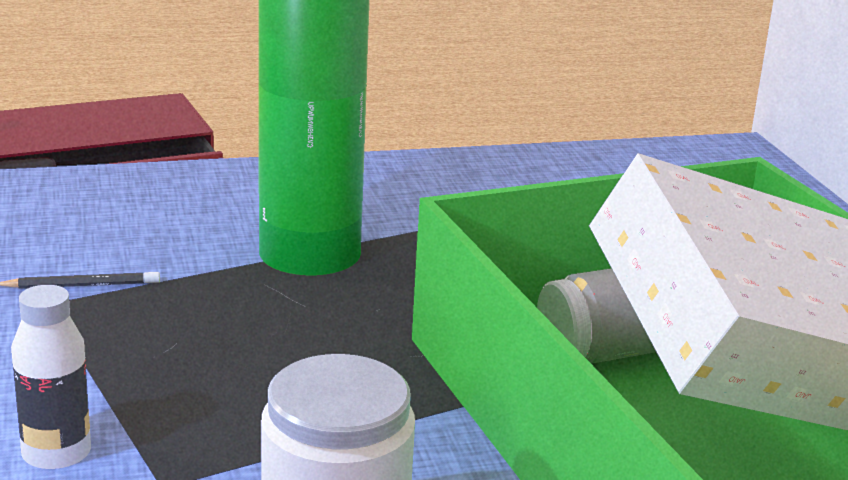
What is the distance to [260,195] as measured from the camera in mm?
1129

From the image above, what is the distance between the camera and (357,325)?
3.475 ft

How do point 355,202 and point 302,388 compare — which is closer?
point 302,388

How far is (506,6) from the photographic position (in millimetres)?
4945

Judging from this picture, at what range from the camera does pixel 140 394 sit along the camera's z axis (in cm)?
95.5

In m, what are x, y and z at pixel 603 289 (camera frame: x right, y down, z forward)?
(0.131, 0.036, 0.989)

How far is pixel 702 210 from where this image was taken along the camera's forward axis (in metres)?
0.867

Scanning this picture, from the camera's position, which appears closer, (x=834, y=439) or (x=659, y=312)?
(x=659, y=312)

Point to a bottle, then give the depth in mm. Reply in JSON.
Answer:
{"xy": [50, 380], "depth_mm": 844}

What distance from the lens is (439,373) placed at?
3.275ft

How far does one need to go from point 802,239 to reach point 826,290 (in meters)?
0.059

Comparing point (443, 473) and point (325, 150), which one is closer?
point (443, 473)

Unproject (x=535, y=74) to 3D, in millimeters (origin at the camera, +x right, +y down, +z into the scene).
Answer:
(353, -523, 4269)

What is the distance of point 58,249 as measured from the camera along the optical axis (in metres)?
1.151

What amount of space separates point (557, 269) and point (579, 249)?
0.077 feet

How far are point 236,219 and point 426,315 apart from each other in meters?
0.285

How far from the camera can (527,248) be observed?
1040 millimetres

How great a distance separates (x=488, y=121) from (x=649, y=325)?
3.058 m
